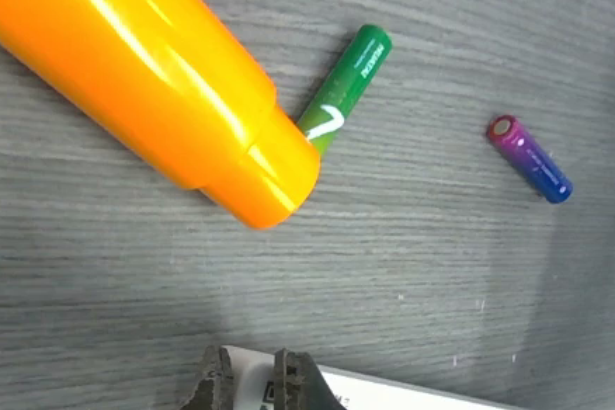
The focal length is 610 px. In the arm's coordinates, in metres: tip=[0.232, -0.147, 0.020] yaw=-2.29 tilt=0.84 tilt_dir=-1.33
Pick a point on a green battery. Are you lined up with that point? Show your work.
Green battery: pixel (361, 61)
Where the gripper would land if lowered straight down: (229, 347)
Error right in the image ≈ 0.035 m
Error up in the image ≈ 0.075 m
Image right, in the arm's axes = (cos(yaw), sin(yaw)) = (cos(-2.29), sin(-2.29)) = (-0.659, -0.752)
Image up, in the arm's axes = (-sin(yaw), cos(yaw)) = (0.752, -0.659)
Move = error right × image right + error up × image up = 0.035 × (-0.659, -0.752) + 0.075 × (0.752, -0.659) = (0.033, -0.076) m
New position = tip + move = (0.232, -0.147) + (0.033, -0.076) = (0.265, -0.223) m
Distance to move = √(0.033² + (-0.076)²) = 0.083 m
Lined up (within 0.02 m)? 0.083 ≥ 0.02, so no
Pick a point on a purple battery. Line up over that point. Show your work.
Purple battery: pixel (518, 148)
Where the gripper would land if lowered straight down: (229, 347)
Error right in the image ≈ 0.105 m
Error up in the image ≈ 0.053 m
Image right, in the arm's axes = (cos(yaw), sin(yaw)) = (cos(-2.29), sin(-2.29)) = (-0.659, -0.752)
Image up, in the arm's axes = (-sin(yaw), cos(yaw)) = (0.752, -0.659)
Move = error right × image right + error up × image up = 0.105 × (-0.659, -0.752) + 0.053 × (0.752, -0.659) = (-0.029, -0.114) m
New position = tip + move = (0.232, -0.147) + (-0.029, -0.114) = (0.203, -0.261) m
Distance to move = √((-0.029)² + (-0.114)²) = 0.118 m
Lined up already (within 0.02 m)? 0.118 ≥ 0.02, so no
